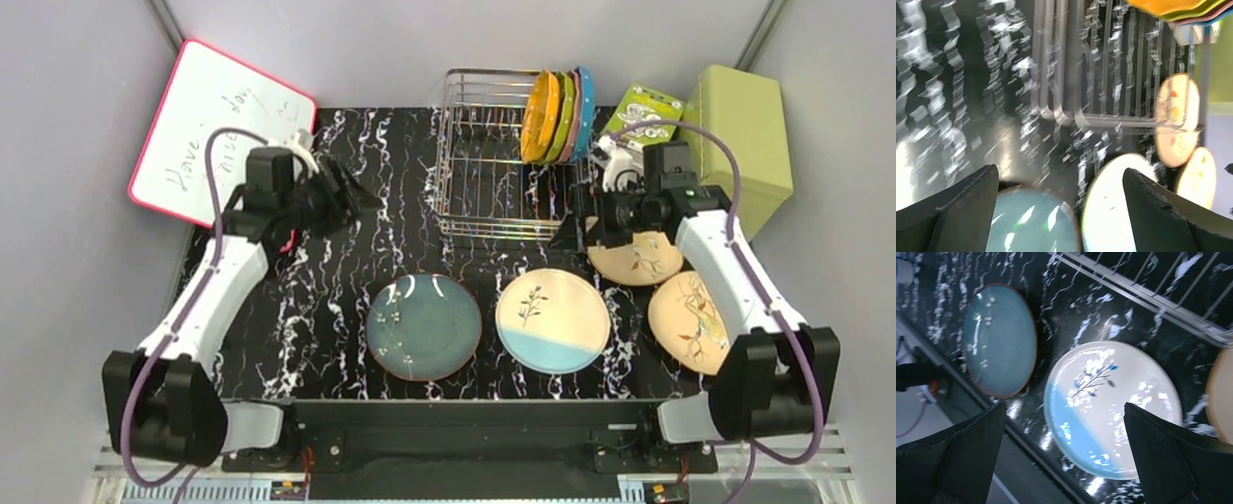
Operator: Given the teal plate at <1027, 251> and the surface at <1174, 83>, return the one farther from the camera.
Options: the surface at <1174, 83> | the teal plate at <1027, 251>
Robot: the surface at <1174, 83>
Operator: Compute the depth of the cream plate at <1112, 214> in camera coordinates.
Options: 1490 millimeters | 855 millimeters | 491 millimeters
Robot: 491 millimeters
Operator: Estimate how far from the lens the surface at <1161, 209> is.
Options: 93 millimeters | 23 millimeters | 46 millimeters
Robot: 93 millimeters
